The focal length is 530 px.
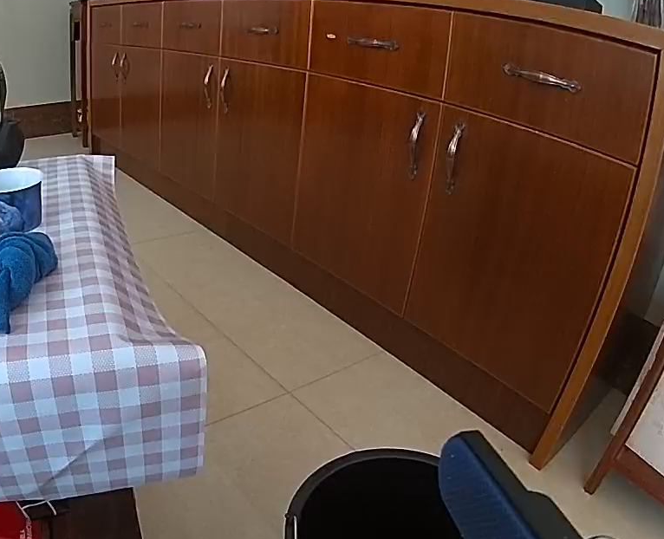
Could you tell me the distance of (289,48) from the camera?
1187 millimetres

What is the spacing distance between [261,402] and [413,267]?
1.316ft

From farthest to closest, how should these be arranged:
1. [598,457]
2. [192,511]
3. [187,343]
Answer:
[598,457]
[192,511]
[187,343]

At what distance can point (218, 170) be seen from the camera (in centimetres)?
153.3

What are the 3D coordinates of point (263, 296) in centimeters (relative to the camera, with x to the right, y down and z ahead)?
(-17.1, 6.9, 133.5)

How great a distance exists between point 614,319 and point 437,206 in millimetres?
392

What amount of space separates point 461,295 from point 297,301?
0.47 meters

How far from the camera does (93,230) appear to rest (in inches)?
19.28

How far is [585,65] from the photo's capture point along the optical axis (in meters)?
0.72

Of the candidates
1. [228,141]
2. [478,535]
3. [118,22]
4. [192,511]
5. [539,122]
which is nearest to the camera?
[478,535]

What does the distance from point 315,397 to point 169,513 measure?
1.275 feet

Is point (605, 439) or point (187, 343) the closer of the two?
point (187, 343)

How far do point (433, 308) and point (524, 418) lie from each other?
0.29m

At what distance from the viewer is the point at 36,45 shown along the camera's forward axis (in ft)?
7.66

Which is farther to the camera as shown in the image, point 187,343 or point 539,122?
point 539,122

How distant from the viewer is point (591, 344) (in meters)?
0.81

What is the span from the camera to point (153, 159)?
184.2 cm

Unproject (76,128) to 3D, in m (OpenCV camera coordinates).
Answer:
(-1.351, -0.780, 2.569)

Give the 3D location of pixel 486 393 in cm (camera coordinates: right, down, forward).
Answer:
(31.0, 23.7, 99.6)

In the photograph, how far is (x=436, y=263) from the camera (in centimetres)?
102.9

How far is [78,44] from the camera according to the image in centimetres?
232.8

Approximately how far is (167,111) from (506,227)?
125.0 cm

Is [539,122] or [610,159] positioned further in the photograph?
[539,122]
